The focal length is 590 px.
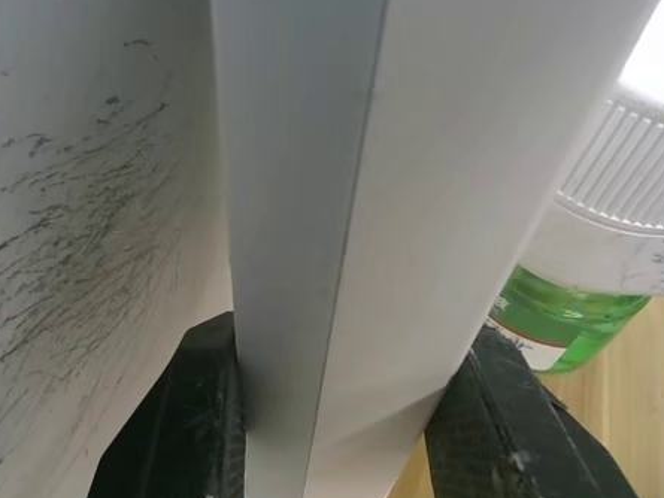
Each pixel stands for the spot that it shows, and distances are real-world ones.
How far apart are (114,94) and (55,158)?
0.040ft

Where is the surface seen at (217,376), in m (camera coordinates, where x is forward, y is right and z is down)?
(0.071, -0.014, 0.016)

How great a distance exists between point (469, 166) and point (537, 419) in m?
0.030

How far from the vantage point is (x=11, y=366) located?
7.5 centimetres

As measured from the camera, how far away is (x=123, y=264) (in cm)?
9.6

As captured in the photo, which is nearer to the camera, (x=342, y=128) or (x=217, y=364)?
(x=342, y=128)

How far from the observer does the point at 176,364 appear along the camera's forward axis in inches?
2.94

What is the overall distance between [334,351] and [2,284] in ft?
0.138

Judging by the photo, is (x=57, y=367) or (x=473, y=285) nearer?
(x=473, y=285)

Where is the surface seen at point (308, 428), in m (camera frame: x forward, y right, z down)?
(0.078, -0.003, 0.024)

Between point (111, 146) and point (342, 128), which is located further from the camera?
point (111, 146)

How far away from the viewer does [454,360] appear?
2.76 inches

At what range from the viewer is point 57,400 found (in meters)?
0.088

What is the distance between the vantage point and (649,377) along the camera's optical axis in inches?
15.33

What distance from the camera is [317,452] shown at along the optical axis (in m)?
0.083

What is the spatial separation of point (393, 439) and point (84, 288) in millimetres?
51

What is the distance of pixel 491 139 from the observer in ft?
0.174

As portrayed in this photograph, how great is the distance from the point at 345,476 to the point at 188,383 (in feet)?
0.111

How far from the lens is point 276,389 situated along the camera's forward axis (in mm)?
73

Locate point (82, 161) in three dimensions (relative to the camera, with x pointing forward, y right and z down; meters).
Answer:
(0.078, -0.034, -0.012)
